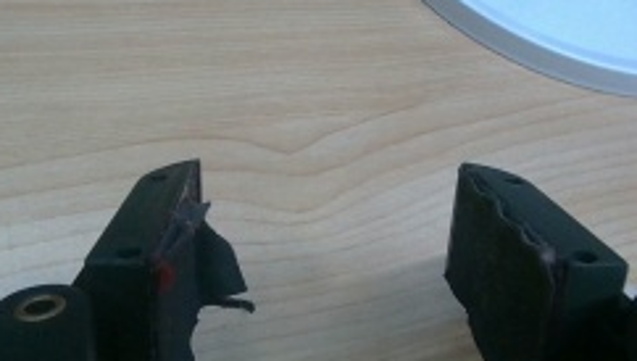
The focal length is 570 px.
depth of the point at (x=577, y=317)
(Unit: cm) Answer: 7.8
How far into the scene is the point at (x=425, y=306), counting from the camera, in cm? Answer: 18.1
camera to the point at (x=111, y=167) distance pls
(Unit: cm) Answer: 18.7
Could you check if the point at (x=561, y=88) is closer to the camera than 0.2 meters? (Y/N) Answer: N
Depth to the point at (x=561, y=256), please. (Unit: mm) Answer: 77
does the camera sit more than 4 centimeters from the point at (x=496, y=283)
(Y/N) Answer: Y
